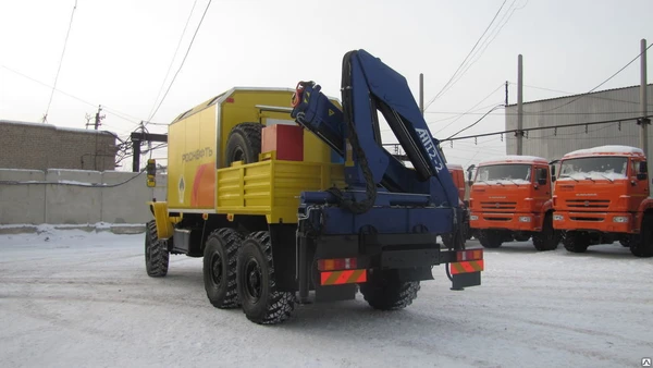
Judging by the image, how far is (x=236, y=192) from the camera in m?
7.24

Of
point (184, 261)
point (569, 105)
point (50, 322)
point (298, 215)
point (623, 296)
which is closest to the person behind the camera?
point (298, 215)

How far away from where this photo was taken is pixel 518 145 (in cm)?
2570

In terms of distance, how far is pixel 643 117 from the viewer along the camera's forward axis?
21109mm

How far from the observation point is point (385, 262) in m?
6.20

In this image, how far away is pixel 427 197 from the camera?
698 centimetres

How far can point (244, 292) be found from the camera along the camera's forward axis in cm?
703

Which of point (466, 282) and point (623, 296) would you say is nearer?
point (466, 282)

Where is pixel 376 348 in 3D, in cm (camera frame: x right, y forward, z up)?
(51, 569, -171)

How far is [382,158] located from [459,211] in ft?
4.53

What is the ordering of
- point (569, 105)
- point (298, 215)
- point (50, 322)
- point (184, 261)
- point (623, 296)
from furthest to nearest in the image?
point (569, 105) → point (184, 261) → point (623, 296) → point (50, 322) → point (298, 215)

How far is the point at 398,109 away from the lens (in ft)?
22.2

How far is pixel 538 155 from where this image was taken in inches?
1587

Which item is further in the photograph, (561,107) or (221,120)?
(561,107)

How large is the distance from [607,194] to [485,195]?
3584mm

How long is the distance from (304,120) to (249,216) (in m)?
1.56

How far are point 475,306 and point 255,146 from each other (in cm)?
392

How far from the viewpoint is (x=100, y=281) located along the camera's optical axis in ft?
35.1

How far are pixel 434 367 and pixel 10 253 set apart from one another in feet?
51.7

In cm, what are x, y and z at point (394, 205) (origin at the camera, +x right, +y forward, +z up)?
(82, 663, -26)

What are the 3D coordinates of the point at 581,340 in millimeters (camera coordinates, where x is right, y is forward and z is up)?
(2787, 5988, -1705)

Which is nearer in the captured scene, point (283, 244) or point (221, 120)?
point (283, 244)

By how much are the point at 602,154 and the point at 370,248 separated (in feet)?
37.2
